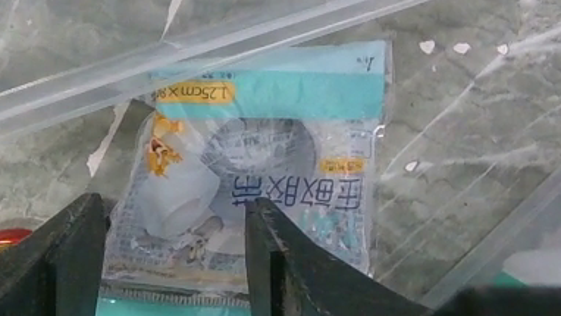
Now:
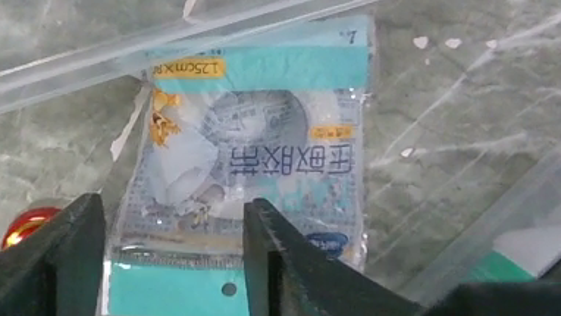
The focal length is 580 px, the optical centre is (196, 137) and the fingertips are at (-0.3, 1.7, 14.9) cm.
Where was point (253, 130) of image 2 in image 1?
[257, 158]
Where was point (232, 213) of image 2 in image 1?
[231, 248]
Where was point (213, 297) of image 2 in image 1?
out of view
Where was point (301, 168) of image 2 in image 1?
[306, 200]
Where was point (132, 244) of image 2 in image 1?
[119, 277]
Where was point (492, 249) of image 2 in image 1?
[502, 270]
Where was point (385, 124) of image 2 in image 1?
[388, 135]
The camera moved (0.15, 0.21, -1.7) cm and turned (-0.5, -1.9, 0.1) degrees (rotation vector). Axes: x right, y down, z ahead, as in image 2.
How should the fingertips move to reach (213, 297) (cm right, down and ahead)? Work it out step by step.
Match in image 1: out of view, so can't triangulate
Estimated depth ~ 16.7 cm
Right of the camera = (x - centre x) * depth / focal length = (213 - 196) * 16.7 / 580 = 0.5 cm
Down from the camera = (y - centre y) * depth / focal length = (297 - 137) * 16.7 / 580 = 4.6 cm
From the fingertips = (right, down, depth) - fingertips = (0.5, 4.6, 16.7) - (-0.3, 1.7, 14.9) = (0.8, 2.9, 1.8) cm
Between the fingers? no
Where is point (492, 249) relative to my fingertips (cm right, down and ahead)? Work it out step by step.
Match in image 1: (502, 270)
Lens distortion: small
Corrected for the turn = (502, 270) rotated by (0.5, 1.9, -0.1) degrees = (527, 267)
Disparity in x = 527 - 492 = 35 px
Pixels from centre = 527 - 196 = 331 px
Depth = (focal length * move right - pixels from centre * move ahead) / disparity = (580 * 0.15 - 331 * (-1.7)) / 35 = (87 - (-562.7)) / 35 = 649.7 / 35 = 18.6 cm
Right of the camera = (x - centre x) * depth / focal length = (492 - 196) * 18.6 / 580 = 9.5 cm
Down from the camera = (y - centre y) * depth / focal length = (249 - 137) * 18.6 / 580 = 3.6 cm
From the fingertips = (right, down, depth) - fingertips = (9.5, 3.6, 18.6) - (-0.3, 1.7, 14.9) = (9.8, 1.9, 3.7) cm
Between the fingers? no
